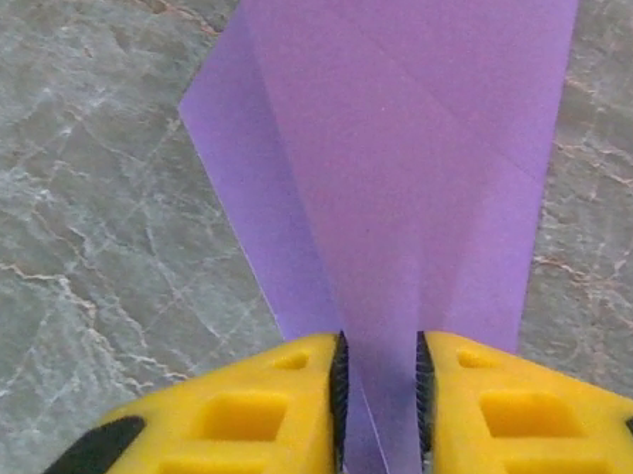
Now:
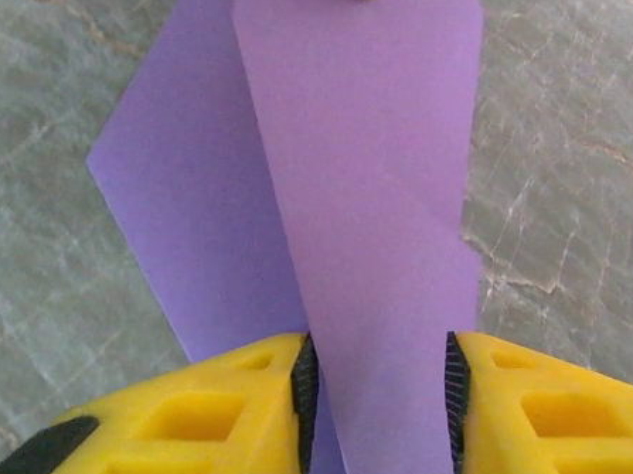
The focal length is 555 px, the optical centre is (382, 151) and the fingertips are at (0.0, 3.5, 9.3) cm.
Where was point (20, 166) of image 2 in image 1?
[164, 156]
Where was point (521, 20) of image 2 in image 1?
out of view
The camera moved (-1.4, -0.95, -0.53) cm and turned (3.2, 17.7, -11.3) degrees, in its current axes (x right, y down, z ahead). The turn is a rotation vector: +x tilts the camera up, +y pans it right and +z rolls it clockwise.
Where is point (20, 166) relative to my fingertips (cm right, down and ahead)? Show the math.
Match in image 1: (164, 156)
Lens distortion: small
Without the rotation = (164, 156) rotated by (-3.2, -17.7, 11.3) degrees = (-68, 121)
Disparity in x = -68 - 20 = -88 px
Pixels from centre = -68 - 382 = -450 px
Depth = (focal length · move right - pixels from centre · move ahead) / disparity = (555 · (-1.4) - (-450) · (-0.53)) / (-88) = (-777 - 238.5) / (-88) = -1015.5 / (-88) = 11.5 cm
Right of the camera = (x - centre x) · depth / focal length = (20 - 382) · 11.5 / 555 = -7.5 cm
Down from the camera = (y - centre y) · depth / focal length = (166 - 151) · 11.5 / 555 = 0.3 cm
From the fingertips = (right, down, depth) - fingertips = (-7.5, 0.3, 11.5) - (0.0, 3.5, 9.3) = (-7.5, -3.2, 2.2) cm
Between the fingers? no
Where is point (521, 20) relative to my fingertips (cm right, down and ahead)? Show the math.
Match in image 1: out of view, so can't triangulate
Depth ≈ 22.2 cm
Right of the camera = (x - centre x) · depth / focal length = (521 - 382) · 22.2 / 555 = 5.6 cm
Down from the camera = (y - centre y) · depth / focal length = (20 - 151) · 22.2 / 555 = -5.2 cm
From the fingertips = (right, down, depth) - fingertips = (5.6, -5.2, 22.2) - (0.0, 3.5, 9.3) = (5.6, -8.7, 12.9) cm
Between the fingers? no
